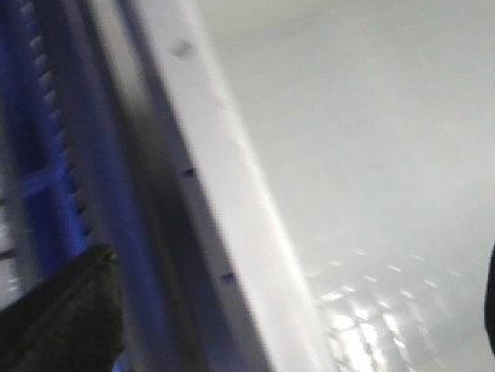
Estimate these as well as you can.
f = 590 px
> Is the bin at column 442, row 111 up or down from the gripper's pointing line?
down
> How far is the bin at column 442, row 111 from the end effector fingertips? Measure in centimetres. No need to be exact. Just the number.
33
